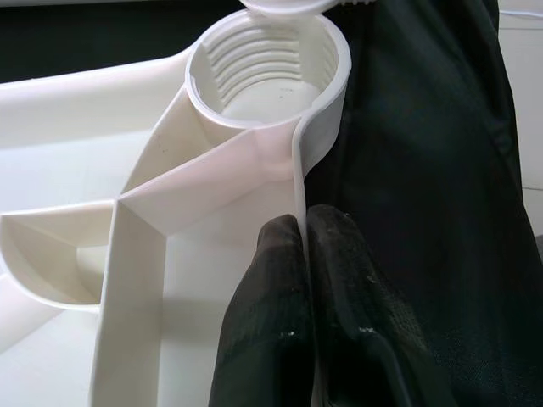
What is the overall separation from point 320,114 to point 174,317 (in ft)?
0.28

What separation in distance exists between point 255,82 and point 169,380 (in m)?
0.12

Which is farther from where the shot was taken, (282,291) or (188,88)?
(188,88)

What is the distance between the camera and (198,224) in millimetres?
136

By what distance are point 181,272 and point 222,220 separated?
0.03 m

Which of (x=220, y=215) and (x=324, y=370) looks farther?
(x=220, y=215)

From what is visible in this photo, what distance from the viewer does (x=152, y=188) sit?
112mm

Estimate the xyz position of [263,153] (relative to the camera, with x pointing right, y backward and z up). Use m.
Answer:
(-0.004, -0.115, 0.016)

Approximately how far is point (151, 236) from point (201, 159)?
0.123 feet

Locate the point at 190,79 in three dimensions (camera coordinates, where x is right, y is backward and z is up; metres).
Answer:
(-0.032, -0.130, 0.046)

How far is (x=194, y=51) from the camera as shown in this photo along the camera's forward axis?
0.431 ft

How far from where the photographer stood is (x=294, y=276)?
0.06 metres

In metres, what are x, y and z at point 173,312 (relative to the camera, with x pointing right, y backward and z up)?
(-0.037, -0.125, -0.039)

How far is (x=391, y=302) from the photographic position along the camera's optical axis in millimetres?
60

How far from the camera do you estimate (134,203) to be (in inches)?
4.49

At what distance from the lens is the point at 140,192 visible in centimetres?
11.2

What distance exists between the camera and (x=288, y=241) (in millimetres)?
74

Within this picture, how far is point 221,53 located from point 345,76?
57mm

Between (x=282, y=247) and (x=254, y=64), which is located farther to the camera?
(x=254, y=64)

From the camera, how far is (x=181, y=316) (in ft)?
0.41
